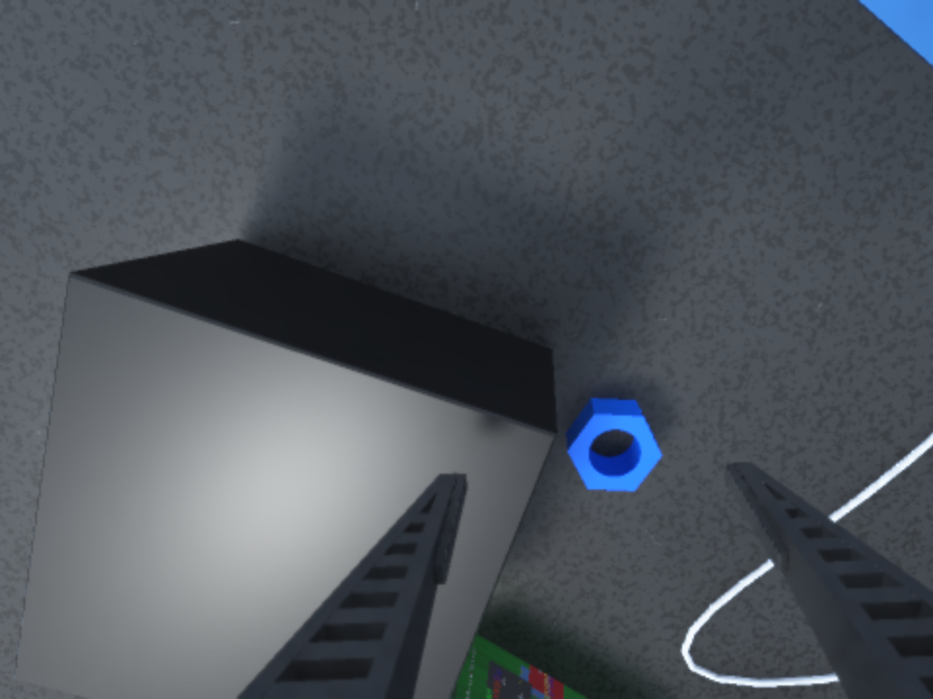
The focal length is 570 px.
In your own frame, how far and which ways do you need to move to touch point x=807, y=274? Use m.
Right: 0.090m, up: 0.030m, forward: 0.097m
Say how the jaws should travel, in their own frame, to arrive at point x=41, y=274. Use m.
Left: 0.202m, up: 0.031m, forward: 0.097m
How much do the fingers need to go left or right to get in line with point x=457, y=197? Use m.
Left: 0.044m
Which way should the end effector shift to line up with the box @ x=259, y=466, left or right?
Left
Is the nut at a distance of less than 0.2m from the tips of the gripper fingers? Yes or no?
Yes
